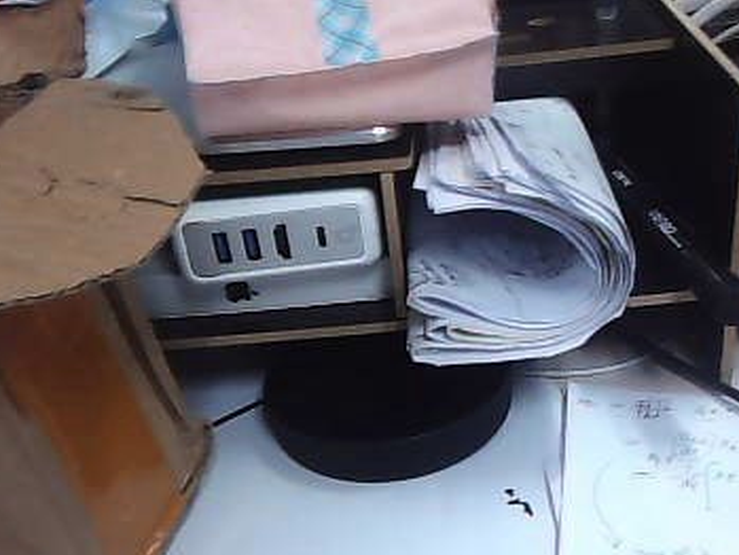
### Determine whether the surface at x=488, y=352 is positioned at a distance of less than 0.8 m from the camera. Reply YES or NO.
YES

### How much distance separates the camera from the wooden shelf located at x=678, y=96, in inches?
approx. 15.9 in

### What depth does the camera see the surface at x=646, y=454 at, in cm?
approx. 35.0 cm

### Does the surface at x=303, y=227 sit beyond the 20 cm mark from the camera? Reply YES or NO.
YES

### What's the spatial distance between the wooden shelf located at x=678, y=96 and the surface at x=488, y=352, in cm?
approx. 15.0 cm

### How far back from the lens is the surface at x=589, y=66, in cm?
approx. 42.8 cm

